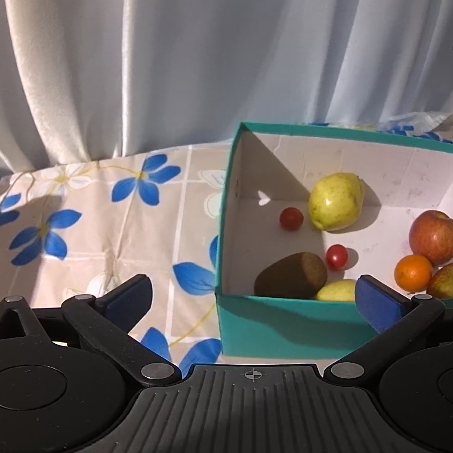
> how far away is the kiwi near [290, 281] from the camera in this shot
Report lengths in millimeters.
278
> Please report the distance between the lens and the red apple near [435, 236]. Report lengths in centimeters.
30.3
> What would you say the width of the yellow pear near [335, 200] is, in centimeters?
6.2
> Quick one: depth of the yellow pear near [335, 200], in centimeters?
33.3
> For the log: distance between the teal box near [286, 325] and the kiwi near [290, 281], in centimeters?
7.7
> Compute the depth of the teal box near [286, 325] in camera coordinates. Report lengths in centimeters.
20.2
